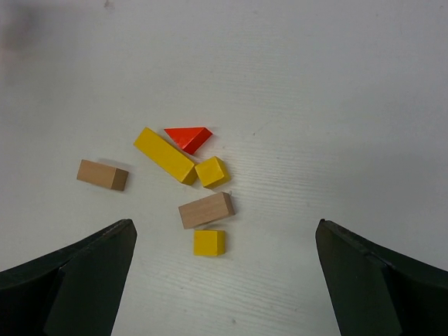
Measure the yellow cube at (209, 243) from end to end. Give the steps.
True span ~ 3.0 cm
Opposite edges: (194, 243), (224, 243)
Span in pixels = 224 - 194 = 30 px
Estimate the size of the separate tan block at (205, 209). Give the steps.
True span ~ 5.2 cm
Opposite edges: (181, 217), (231, 202)
Span in pixels = sqrt((231 - 181)**2 + (217 - 202)**2) = 52 px
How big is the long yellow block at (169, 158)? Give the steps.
True span ~ 7.9 cm
Opposite edges: (139, 135), (195, 178)
Span in pixels = sqrt((195 - 139)**2 + (178 - 135)**2) = 71 px
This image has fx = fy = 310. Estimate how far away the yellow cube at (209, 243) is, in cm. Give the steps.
Depth = focal length * true span / span in pixels = 310 * 3.0 / 30 = 31.0 cm
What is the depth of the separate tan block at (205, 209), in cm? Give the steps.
Depth = focal length * true span / span in pixels = 310 * 5.2 / 52 = 31.0 cm
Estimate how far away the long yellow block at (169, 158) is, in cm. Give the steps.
Depth = focal length * true span / span in pixels = 310 * 7.9 / 71 = 34.5 cm
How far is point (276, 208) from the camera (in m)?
0.307
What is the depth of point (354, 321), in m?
0.104
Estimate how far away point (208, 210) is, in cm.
30.2
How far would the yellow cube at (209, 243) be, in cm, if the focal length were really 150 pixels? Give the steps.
Depth = focal length * true span / span in pixels = 150 * 3.0 / 30 = 15.0 cm
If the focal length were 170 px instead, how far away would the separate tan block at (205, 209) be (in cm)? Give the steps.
Depth = focal length * true span / span in pixels = 170 * 5.2 / 52 = 17.0 cm
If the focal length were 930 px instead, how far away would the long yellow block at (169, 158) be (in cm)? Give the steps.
Depth = focal length * true span / span in pixels = 930 * 7.9 / 71 = 103.5 cm
